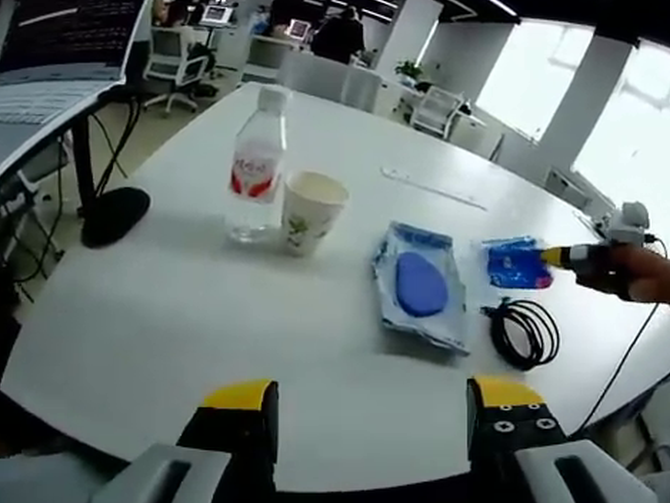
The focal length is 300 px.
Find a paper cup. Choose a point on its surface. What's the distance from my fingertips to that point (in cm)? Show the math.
Where the fingertips would meet: pixel (367, 367), depth ≈ 12.4 cm
Paper cup: pixel (310, 210), depth ≈ 30.6 cm
Ahead = object depth - fingertip depth = 30.6 - 12.4 = 18.2 cm
Right of the fingertips ≈ -6.2 cm
Down from the fingertips ≈ -9.2 cm
Distance = √(ahead² + right² + down²) = √(18.2² + (-6.2)² + (-9.2)²) = 21.3 cm
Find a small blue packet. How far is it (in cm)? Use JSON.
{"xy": [515, 263], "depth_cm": 45.2}
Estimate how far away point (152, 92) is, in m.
2.120
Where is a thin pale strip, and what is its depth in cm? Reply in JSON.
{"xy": [429, 187], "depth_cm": 69.5}
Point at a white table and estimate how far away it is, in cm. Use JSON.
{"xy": [193, 325], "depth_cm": 22.6}
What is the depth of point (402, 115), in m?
3.579
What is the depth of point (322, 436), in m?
0.200
